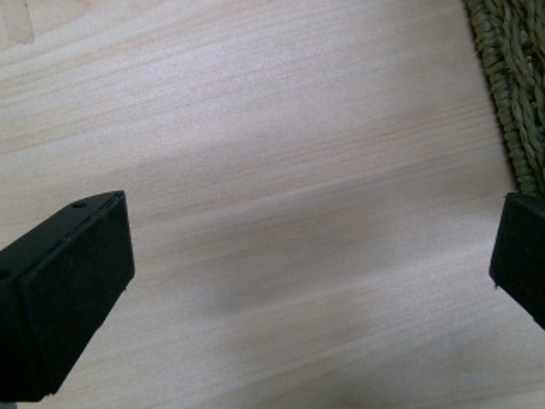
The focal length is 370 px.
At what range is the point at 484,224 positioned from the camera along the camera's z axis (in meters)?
0.136

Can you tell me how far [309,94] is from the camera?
0.459ft

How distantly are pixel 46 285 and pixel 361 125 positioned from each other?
0.113m

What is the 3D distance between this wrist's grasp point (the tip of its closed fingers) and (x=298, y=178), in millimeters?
30

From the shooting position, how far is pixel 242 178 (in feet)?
0.455

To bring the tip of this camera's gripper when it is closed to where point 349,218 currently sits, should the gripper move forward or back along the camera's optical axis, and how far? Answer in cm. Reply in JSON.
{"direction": "forward", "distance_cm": 2.6}

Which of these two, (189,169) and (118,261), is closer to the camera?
(118,261)

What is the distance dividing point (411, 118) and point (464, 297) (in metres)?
0.070

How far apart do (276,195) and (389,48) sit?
2.81 inches

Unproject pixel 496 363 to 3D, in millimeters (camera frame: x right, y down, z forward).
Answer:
(83, 59, 133)

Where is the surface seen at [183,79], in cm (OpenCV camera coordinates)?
(-3.4, -4.7, 14.1)

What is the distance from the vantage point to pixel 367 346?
0.441ft

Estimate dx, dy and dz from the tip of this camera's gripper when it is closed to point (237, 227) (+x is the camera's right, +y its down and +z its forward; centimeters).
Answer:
(-2.7, 0.6, 2.7)

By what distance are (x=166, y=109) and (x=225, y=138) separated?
0.025 m

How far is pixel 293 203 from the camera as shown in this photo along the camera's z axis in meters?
0.138

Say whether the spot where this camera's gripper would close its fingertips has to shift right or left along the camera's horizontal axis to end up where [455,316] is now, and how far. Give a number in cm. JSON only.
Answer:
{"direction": "right", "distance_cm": 5.4}

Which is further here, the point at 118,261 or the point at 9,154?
the point at 9,154

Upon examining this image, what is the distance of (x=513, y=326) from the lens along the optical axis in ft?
0.440

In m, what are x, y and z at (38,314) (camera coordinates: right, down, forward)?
(-0.038, 0.018, 0.061)

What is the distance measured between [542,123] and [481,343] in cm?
8.1

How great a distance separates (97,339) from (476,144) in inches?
6.25

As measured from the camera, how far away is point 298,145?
0.139 metres

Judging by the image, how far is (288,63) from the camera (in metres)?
0.141

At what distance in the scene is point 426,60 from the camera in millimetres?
140
